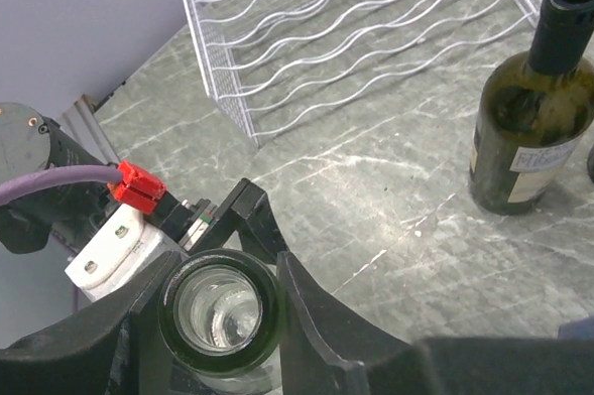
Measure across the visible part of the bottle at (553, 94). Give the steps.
True size ≈ 6.9 cm
Endpoints: (503, 63), (592, 119)
Size in pixels = √((592 − 503)² + (119 − 63)²) = 105 px
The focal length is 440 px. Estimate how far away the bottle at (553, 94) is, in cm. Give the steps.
Distance from the camera = focal length × true size ÷ size in pixels = 440 × 6.9 ÷ 105 = 28.9 cm
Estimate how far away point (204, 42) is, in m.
0.539
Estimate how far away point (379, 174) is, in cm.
53.5
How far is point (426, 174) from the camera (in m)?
0.513
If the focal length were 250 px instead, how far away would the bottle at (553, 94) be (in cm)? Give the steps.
Distance from the camera = focal length × true size ÷ size in pixels = 250 × 6.9 ÷ 105 = 16.4 cm
